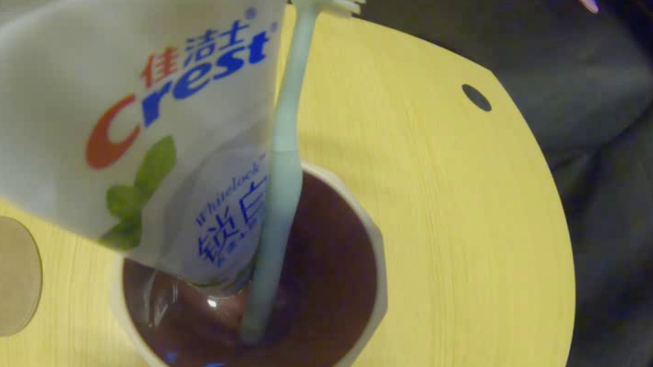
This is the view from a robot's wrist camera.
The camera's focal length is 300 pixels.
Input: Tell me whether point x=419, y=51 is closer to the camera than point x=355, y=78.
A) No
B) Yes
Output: A) No
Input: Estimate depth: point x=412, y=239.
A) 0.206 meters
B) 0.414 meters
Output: A) 0.206 meters
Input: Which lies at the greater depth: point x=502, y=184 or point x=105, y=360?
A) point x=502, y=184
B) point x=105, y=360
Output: A) point x=502, y=184
